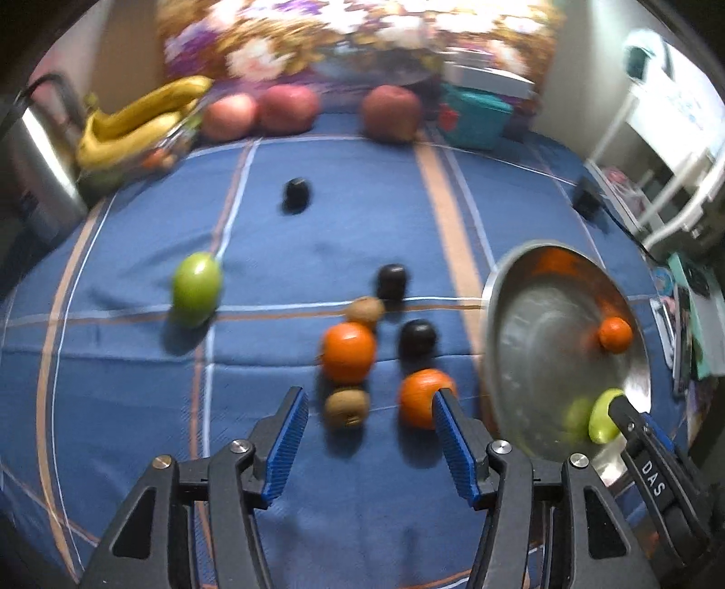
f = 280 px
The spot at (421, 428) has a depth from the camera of 16.9 centimetres.
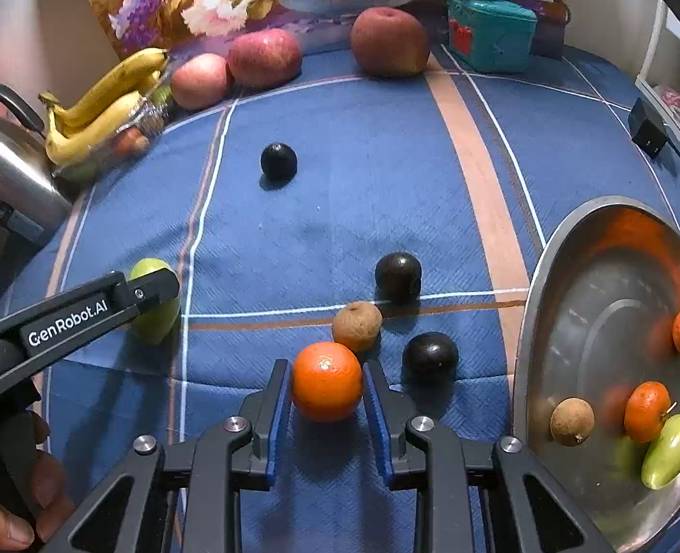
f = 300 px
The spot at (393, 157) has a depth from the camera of 19.6 centimetres.
